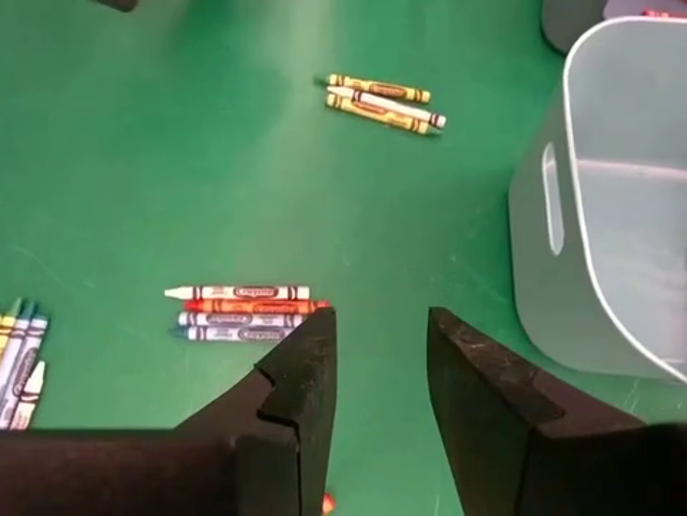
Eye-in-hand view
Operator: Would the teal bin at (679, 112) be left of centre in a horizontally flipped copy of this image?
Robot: yes
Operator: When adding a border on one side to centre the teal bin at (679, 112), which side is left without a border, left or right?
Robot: left
